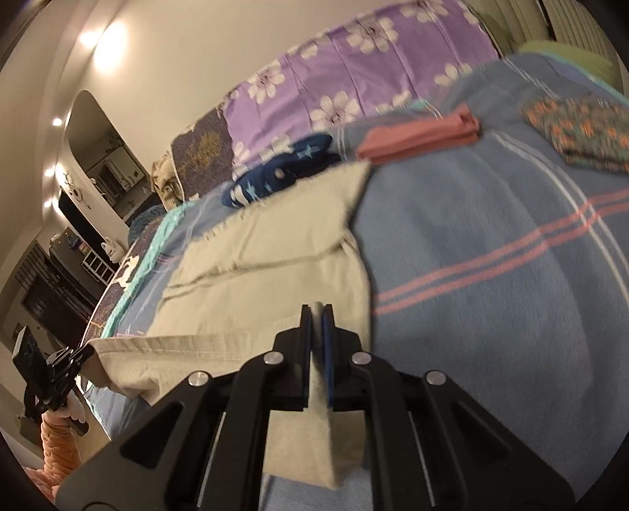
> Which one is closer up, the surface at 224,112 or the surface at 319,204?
The surface at 319,204
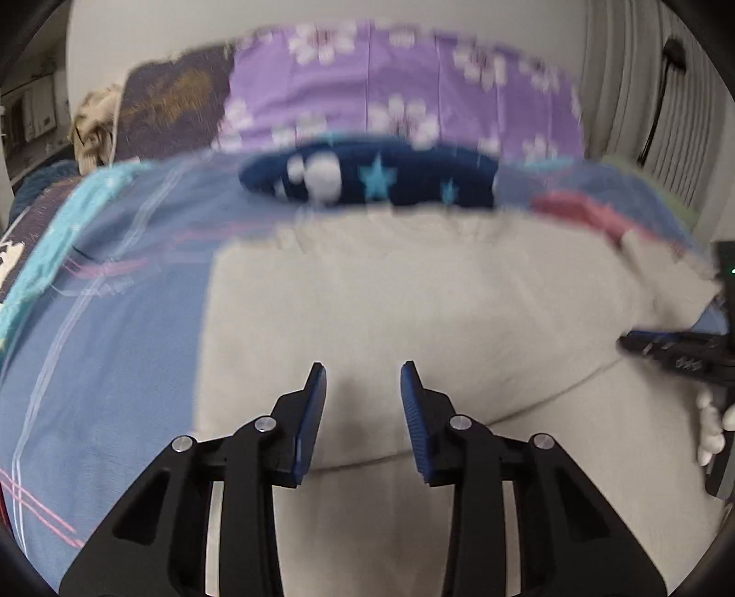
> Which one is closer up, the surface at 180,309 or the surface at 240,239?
The surface at 180,309
